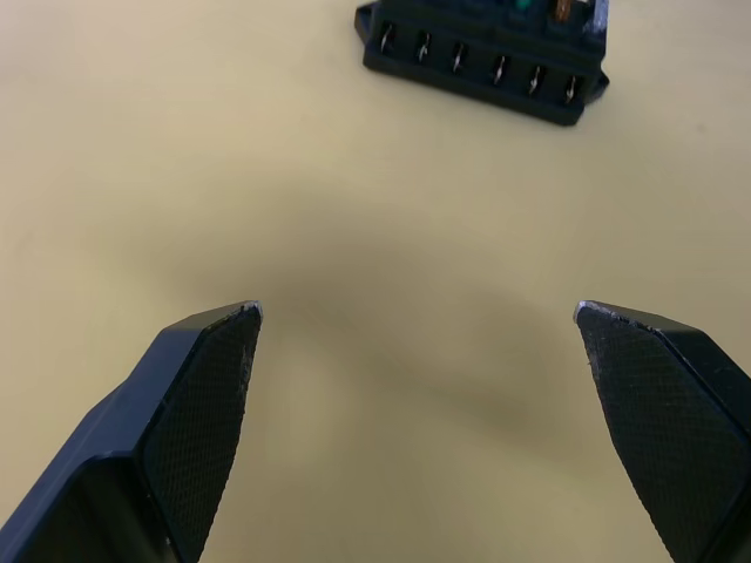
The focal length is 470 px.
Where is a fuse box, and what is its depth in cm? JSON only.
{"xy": [486, 56], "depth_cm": 19.5}
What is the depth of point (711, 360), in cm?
6.9
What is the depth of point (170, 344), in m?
0.07
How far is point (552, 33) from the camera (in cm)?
18.8
